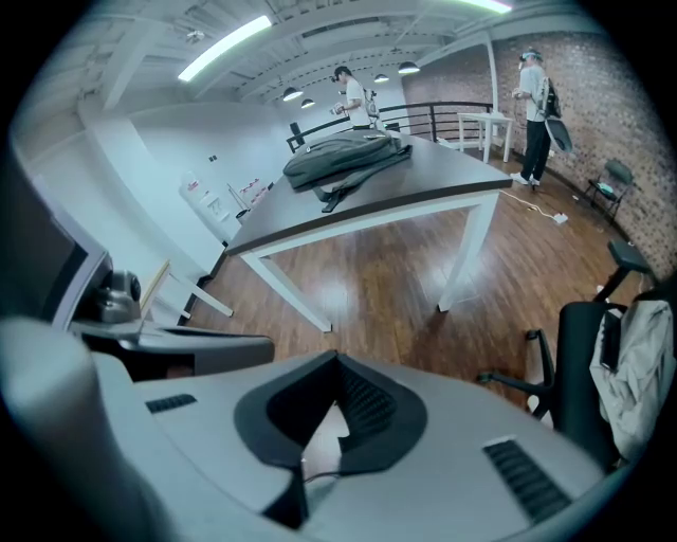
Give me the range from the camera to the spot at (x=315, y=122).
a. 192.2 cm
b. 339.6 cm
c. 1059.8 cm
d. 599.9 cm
b
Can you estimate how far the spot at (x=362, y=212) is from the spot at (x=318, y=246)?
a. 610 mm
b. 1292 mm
b
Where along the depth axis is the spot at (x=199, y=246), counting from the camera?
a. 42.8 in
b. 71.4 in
b
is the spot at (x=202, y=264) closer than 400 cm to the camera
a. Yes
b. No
a
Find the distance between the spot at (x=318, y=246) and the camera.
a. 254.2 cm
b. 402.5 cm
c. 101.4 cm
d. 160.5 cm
d
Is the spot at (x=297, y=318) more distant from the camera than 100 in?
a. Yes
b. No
b
